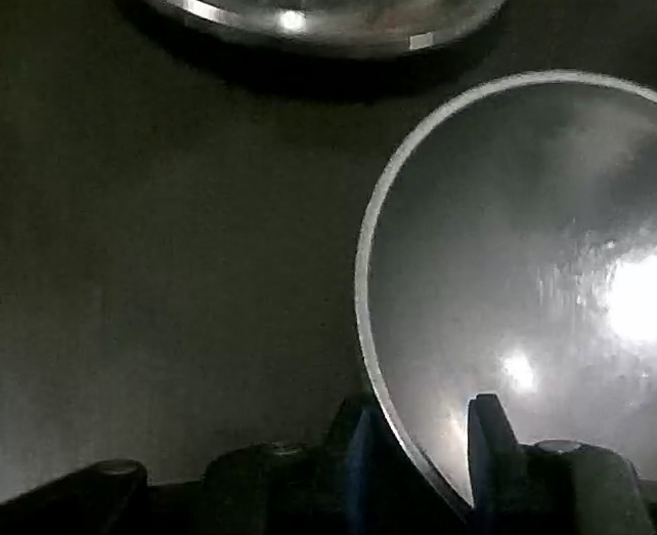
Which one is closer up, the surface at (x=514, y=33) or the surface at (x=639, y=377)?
The surface at (x=639, y=377)
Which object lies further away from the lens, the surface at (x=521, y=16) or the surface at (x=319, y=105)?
The surface at (x=521, y=16)
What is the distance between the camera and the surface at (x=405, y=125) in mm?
About 254 millimeters
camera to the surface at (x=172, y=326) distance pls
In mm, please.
About 203 millimeters
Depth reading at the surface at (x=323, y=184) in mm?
About 235 millimeters
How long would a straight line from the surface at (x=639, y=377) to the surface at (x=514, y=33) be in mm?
About 158 millimeters
